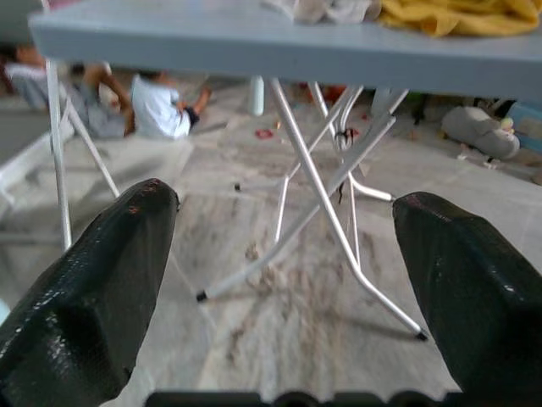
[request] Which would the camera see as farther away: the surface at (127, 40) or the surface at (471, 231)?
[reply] surface at (127, 40)
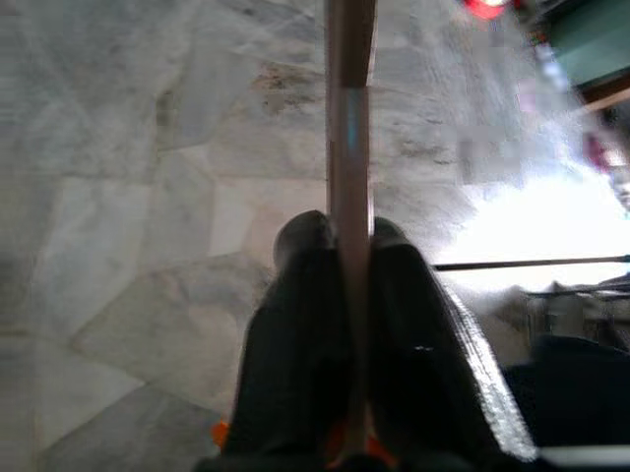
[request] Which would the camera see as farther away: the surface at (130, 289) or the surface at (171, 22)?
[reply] surface at (171, 22)
